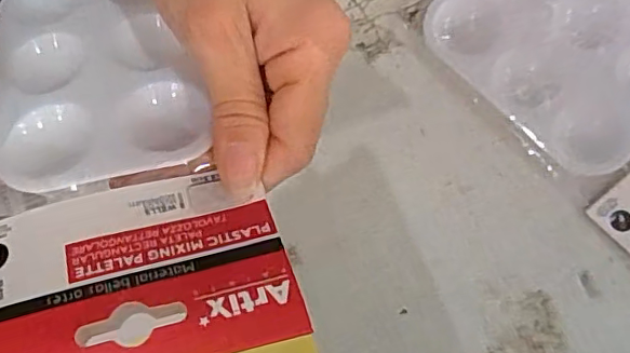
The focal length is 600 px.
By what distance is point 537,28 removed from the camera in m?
0.340

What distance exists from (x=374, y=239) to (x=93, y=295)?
0.550 feet

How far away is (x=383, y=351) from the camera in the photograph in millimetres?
301

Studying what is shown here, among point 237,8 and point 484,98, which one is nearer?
point 237,8

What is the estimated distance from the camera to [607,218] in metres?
0.337

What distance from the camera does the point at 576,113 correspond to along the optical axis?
338 millimetres

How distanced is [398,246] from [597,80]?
13.4 cm

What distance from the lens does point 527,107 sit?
33.7 cm

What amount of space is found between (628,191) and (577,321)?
0.229ft

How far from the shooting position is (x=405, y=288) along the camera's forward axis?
12.20 inches

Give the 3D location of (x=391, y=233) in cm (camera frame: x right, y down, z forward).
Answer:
(3.5, 2.8, 31.4)

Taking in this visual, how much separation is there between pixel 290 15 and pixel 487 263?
0.606 feet

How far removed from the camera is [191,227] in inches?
7.54

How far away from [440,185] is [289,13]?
0.163m

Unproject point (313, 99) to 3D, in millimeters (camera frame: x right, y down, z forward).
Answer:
(-2, -25, 198)

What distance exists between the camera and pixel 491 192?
0.330 m

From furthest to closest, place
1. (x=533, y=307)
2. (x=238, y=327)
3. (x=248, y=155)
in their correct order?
(x=533, y=307), (x=248, y=155), (x=238, y=327)

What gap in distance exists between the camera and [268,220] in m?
0.195

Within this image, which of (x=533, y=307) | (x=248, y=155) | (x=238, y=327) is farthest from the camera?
(x=533, y=307)

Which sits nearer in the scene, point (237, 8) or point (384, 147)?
point (237, 8)

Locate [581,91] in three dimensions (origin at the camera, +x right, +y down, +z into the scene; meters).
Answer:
(0.132, -0.045, 0.338)

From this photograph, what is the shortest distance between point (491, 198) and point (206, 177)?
0.175m
